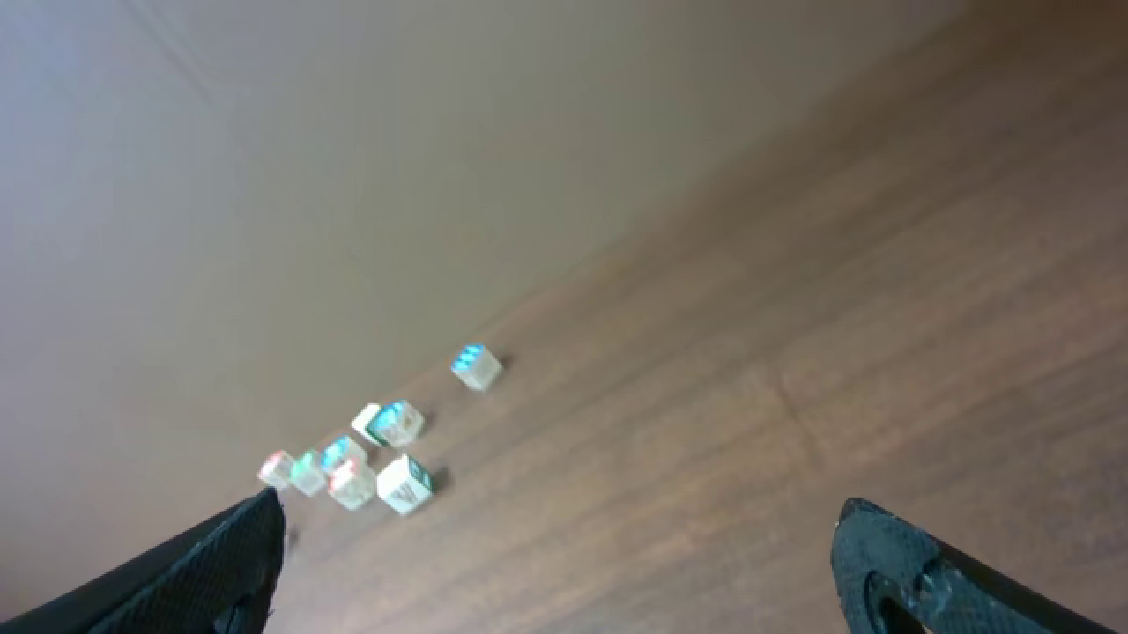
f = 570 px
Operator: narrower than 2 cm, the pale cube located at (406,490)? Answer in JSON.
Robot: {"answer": false}
